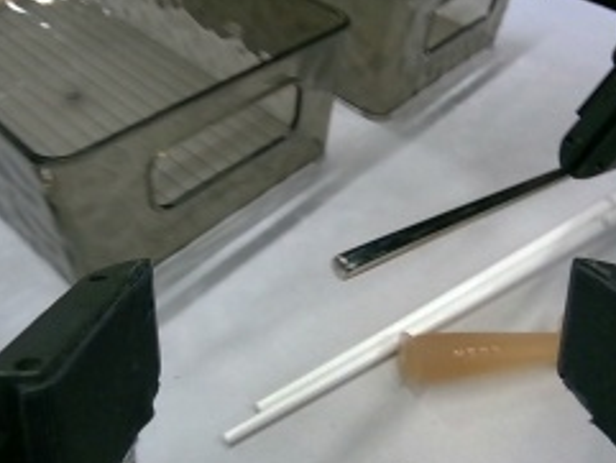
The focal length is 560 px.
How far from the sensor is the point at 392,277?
0.251m

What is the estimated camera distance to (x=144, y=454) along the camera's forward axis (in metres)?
0.188

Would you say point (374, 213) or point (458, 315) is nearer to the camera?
point (458, 315)

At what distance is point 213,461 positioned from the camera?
0.189 meters

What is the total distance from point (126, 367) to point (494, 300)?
0.198 meters

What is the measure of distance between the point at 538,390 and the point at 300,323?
0.326ft

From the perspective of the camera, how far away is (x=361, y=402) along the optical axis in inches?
8.21

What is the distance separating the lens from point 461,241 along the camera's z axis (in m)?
0.271

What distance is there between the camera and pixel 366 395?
21.1 cm

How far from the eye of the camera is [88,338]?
0.071 metres

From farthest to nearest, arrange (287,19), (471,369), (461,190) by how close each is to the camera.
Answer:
(461,190)
(287,19)
(471,369)

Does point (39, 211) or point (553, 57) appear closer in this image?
point (39, 211)

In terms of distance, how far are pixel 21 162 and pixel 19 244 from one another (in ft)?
0.252

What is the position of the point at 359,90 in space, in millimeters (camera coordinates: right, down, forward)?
(30, -82, 329)

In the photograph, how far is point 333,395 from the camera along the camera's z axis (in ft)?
0.688

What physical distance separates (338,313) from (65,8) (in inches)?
11.73

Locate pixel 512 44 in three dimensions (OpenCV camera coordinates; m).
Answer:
(0.152, -0.138, 0.413)

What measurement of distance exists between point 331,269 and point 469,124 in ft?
0.490

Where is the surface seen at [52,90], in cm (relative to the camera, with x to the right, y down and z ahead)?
(-14.6, -8.0, 32.1)

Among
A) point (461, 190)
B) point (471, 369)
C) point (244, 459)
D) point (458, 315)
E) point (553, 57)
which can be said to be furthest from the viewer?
point (553, 57)

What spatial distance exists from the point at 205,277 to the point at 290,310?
40mm

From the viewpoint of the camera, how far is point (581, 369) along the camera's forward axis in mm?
92
